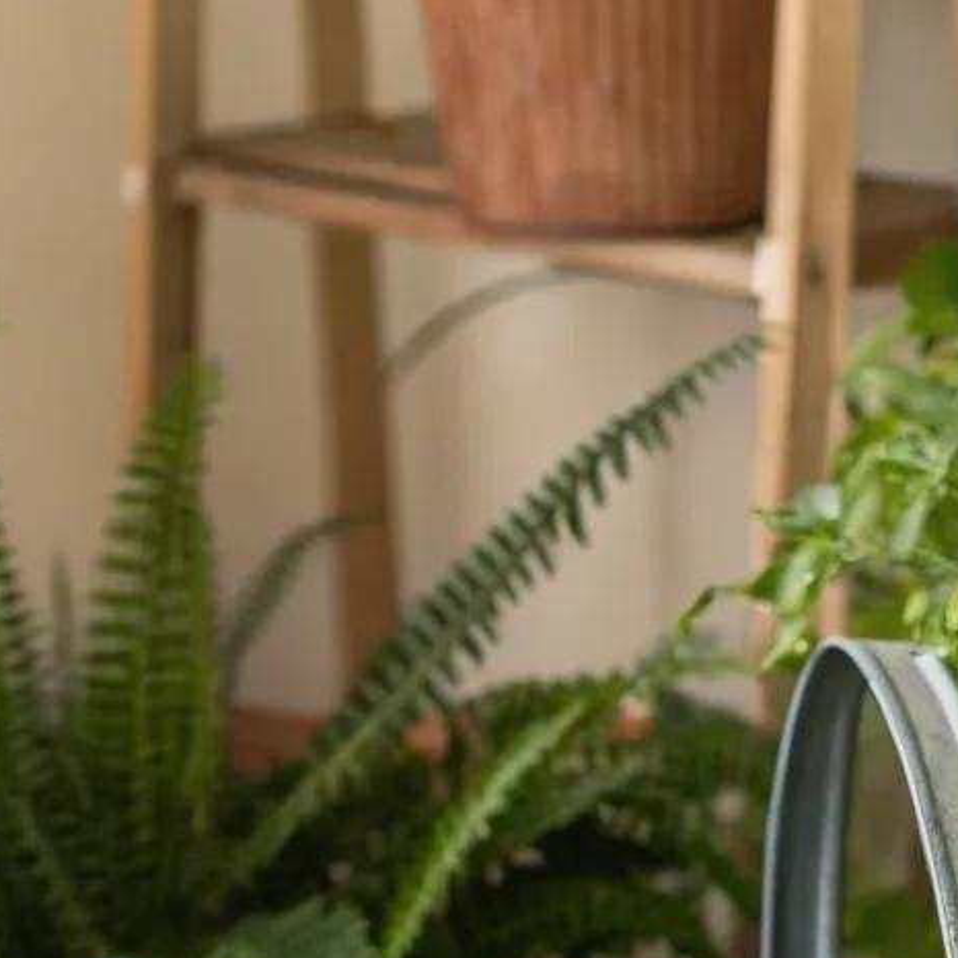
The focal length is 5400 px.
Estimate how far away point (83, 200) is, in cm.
224.2
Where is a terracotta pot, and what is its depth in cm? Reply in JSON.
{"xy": [597, 5], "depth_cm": 186.8}
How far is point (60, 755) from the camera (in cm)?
174.1
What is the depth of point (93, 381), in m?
2.255
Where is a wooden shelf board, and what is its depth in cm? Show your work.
Position in the image: (426, 204)
Endpoints: (181, 165), (950, 235)
Span in pixels = √((950 - 181)² + (235 - 165)²) = 772 px
Real span ≈ 28.6 cm
Depth = focal length × real span / span in pixels = 5400 × 28.6 / 772 = 200.1 cm
